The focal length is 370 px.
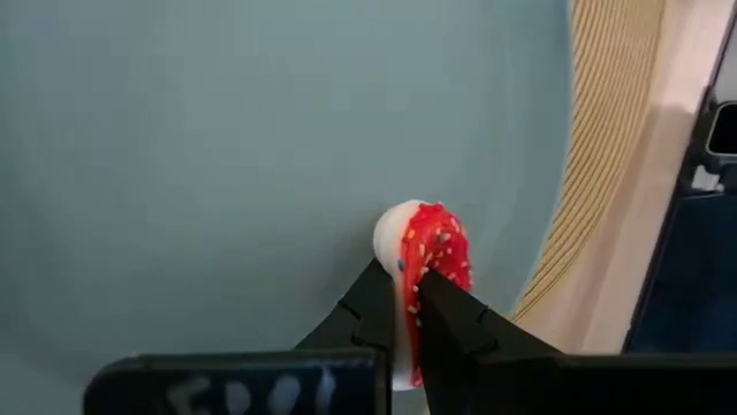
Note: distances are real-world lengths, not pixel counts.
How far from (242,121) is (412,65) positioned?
0.170 feet

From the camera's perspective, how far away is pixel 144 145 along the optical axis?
0.072 metres

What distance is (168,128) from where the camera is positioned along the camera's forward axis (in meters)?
0.074

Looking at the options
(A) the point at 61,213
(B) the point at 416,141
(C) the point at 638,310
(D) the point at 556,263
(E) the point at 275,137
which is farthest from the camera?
(C) the point at 638,310

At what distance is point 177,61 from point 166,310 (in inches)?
1.97

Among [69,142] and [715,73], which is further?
[715,73]

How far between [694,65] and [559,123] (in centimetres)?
20.9

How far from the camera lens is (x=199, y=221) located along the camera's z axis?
0.258 ft

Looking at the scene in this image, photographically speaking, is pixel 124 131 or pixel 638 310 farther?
pixel 638 310

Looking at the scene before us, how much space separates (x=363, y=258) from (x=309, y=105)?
0.142 feet

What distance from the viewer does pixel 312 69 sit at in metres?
0.090

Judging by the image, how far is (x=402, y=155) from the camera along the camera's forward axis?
0.109 metres

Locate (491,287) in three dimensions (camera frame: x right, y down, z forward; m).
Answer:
(0.043, 0.028, 0.135)

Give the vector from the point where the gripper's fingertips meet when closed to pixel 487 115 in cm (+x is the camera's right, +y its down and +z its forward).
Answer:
(2.9, -5.2, 1.7)

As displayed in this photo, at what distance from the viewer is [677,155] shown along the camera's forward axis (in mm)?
265

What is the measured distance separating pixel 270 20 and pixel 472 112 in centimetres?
7.0

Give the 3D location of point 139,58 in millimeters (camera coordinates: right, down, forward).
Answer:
(-44, -29, 70)

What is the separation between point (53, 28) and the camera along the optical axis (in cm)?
6.2

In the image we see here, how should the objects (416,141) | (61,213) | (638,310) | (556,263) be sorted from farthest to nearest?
(638,310)
(556,263)
(416,141)
(61,213)

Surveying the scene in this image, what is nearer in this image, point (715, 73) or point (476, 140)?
point (476, 140)

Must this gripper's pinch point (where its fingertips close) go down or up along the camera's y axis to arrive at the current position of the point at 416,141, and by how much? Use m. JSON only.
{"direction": "up", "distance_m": 0.040}

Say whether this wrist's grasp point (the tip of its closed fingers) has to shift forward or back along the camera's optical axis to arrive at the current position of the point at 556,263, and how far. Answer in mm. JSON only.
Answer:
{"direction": "forward", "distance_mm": 72}

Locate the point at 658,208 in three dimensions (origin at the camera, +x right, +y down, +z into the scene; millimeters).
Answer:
(199, -2, 257)

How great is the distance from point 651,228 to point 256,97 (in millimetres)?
279

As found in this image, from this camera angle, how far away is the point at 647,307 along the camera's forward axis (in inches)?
10.53

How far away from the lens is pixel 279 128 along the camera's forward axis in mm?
86

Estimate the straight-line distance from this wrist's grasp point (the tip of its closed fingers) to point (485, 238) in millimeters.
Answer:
39
